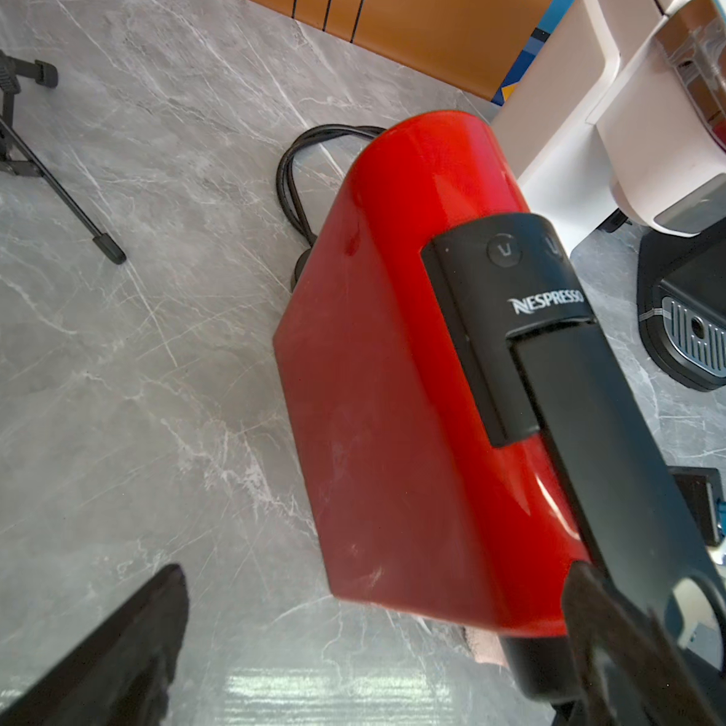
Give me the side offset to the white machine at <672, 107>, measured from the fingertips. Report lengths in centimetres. right 17.2 cm
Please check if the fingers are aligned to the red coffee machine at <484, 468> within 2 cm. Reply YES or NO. NO
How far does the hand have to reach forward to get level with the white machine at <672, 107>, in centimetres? 21.2 cm
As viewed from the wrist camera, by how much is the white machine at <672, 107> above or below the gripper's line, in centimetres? up 9.8 cm
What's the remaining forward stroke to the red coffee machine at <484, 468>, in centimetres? 3.8 cm
